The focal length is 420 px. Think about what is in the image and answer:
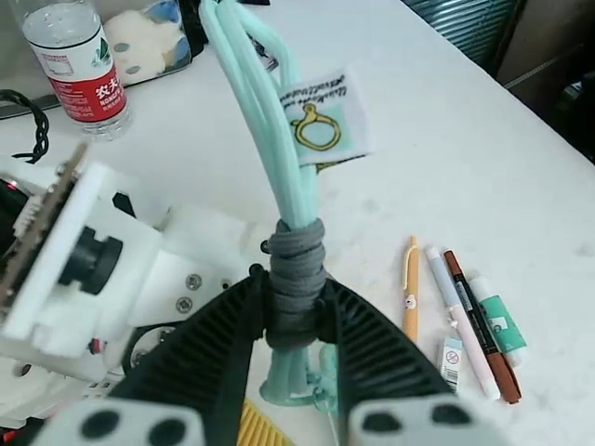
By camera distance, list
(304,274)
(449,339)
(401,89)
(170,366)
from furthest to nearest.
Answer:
(401,89), (449,339), (304,274), (170,366)

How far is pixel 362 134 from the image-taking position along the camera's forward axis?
12.0 cm

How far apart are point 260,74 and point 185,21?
0.443m

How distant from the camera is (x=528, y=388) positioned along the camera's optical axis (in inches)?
14.30

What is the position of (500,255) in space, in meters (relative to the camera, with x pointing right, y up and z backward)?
(0.197, -0.032, -0.425)

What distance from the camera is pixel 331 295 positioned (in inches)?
4.86

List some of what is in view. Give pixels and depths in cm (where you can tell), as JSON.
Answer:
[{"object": "yellow pen", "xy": [410, 288], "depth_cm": 39.4}, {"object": "printed tag", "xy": [321, 122], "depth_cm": 12.3}, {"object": "pink pen", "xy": [454, 311], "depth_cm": 38.8}, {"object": "brown marker", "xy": [479, 325], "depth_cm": 38.0}, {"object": "water bottle", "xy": [71, 66]}, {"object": "grey wrap", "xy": [297, 270], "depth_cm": 12.3}]

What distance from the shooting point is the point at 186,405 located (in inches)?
3.24

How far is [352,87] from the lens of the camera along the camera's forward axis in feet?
0.397

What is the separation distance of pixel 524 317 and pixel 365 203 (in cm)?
18.5

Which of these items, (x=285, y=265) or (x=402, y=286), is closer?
(x=285, y=265)

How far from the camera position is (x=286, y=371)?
138mm

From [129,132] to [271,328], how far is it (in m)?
0.390

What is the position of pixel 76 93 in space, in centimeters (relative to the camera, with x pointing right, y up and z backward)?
(-21.5, 12.2, -39.6)

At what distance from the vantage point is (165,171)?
0.431 m

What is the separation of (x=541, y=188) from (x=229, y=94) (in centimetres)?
37.0

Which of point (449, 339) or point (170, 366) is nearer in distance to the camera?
point (170, 366)

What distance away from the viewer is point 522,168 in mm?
478
